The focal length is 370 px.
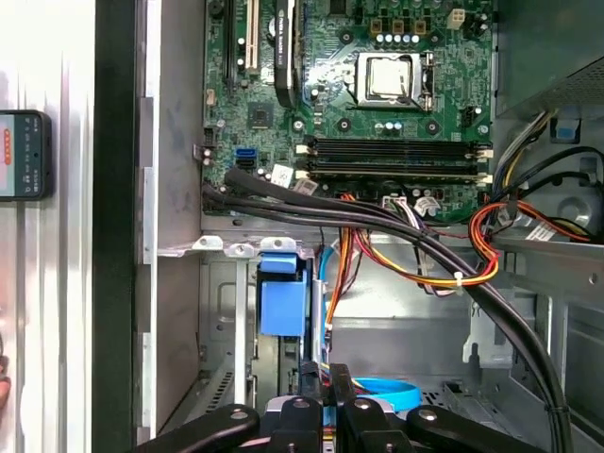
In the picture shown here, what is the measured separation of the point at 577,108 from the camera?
0.955 feet

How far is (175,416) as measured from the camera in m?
0.25

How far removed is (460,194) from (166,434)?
29.2 cm

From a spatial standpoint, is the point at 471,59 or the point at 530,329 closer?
the point at 530,329

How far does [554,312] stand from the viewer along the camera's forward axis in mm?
229

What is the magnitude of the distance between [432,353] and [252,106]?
27.1cm

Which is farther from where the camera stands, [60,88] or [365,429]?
[60,88]

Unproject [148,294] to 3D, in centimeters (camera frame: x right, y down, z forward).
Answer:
(-7.1, 3.0, 17.2)

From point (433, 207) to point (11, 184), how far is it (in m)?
0.37

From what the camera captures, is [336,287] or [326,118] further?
[326,118]

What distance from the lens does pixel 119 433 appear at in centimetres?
16.6

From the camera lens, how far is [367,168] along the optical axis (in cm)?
30.7

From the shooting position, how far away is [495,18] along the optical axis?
322 mm

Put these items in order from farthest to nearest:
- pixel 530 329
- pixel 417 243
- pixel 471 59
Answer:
pixel 471 59 → pixel 417 243 → pixel 530 329

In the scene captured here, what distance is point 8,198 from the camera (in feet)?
1.08

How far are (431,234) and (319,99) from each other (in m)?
0.15

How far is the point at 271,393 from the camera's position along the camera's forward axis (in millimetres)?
185

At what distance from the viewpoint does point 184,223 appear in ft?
0.93

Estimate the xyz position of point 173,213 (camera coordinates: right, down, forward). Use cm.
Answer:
(-9.0, -1.2, 26.0)

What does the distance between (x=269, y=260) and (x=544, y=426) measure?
0.22 metres

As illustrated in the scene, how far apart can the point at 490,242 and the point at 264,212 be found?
18.7 centimetres

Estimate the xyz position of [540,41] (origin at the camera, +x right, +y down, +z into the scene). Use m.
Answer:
(0.170, -0.135, 0.264)

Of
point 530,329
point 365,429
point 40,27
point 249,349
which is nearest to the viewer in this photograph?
point 365,429
